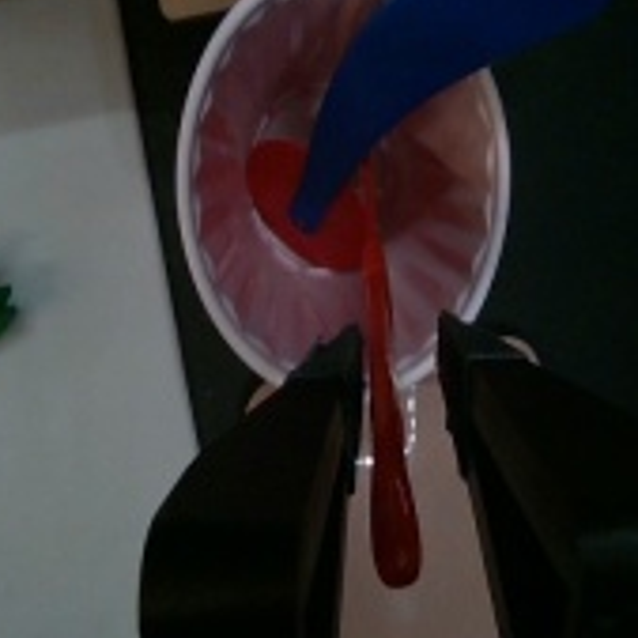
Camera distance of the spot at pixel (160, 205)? 263 millimeters
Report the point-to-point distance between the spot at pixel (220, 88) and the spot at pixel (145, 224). 103 millimeters
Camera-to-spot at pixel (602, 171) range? 281 millimeters
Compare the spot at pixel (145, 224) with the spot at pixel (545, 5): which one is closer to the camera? the spot at pixel (545, 5)
